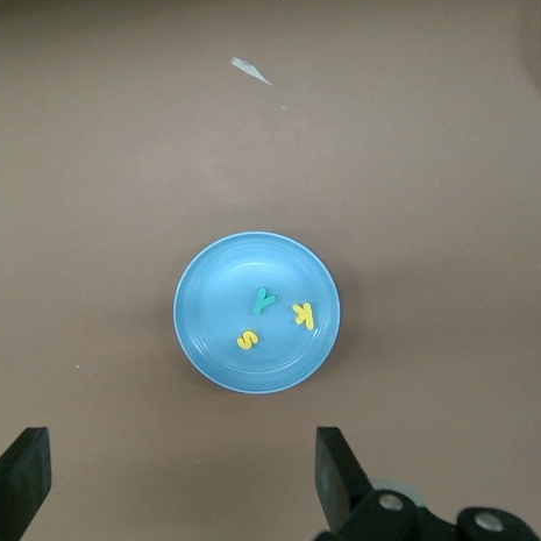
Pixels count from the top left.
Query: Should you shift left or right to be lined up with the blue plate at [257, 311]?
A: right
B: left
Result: A: right
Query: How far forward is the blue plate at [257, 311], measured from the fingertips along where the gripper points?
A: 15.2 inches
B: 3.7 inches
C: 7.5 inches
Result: A: 15.2 inches
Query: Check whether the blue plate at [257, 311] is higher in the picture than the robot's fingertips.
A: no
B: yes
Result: B: yes
